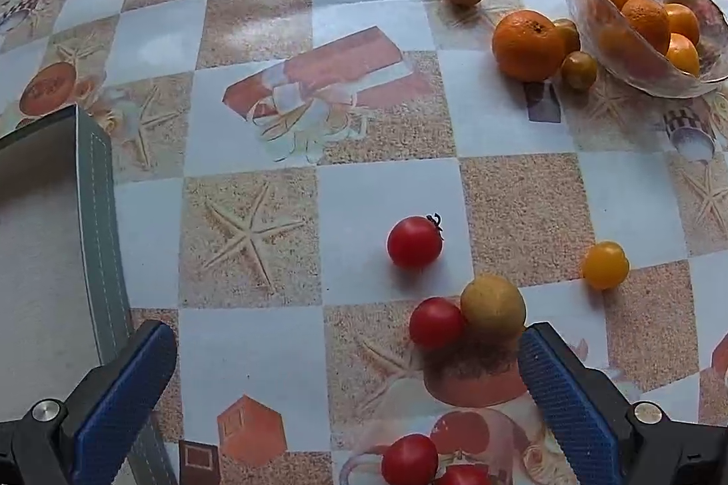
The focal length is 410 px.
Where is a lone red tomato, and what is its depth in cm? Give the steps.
Location: (415, 242)
Opposite edges: (386, 245), (443, 241)
Size in pixels = sqrt((443 - 386)**2 + (245 - 241)**2) = 57 px
True size ~ 2.3 cm
Distance = focal length * true size / size in pixels = 410 * 2.3 / 57 = 16.5 cm
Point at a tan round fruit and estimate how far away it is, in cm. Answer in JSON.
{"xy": [493, 307], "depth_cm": 14.5}
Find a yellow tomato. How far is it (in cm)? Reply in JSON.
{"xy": [605, 265], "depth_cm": 15.5}
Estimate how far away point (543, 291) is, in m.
0.167
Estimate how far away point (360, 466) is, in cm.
14.9
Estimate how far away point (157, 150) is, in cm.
19.6
